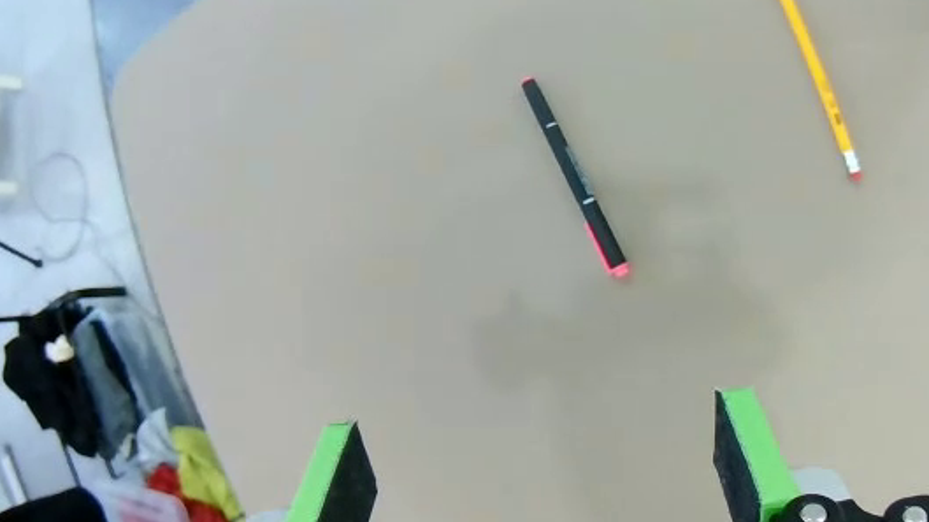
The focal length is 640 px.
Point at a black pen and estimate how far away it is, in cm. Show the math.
Location: (578, 176)
Endpoints: (524, 79), (622, 276)
Size in pixels = √((622 − 524)² + (276 − 79)²) = 220 px
True size ≈ 13.5 cm
Distance from the camera = focal length × true size ÷ size in pixels = 640 × 13.5 ÷ 220 = 39.3 cm
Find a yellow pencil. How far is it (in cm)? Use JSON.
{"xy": [812, 67], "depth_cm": 35.8}
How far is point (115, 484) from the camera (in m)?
1.46
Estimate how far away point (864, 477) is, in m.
0.35
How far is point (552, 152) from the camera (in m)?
0.39
